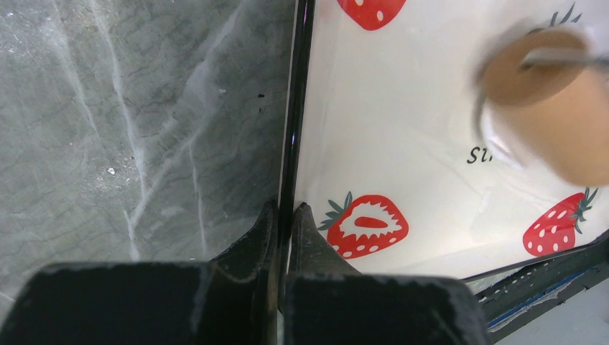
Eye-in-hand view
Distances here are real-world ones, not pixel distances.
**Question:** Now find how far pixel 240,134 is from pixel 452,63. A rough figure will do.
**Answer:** I'd say 105 mm.

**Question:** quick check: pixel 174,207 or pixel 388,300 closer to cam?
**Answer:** I'd say pixel 388,300.

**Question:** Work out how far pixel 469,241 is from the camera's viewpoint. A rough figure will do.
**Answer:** Looks like 227 mm.

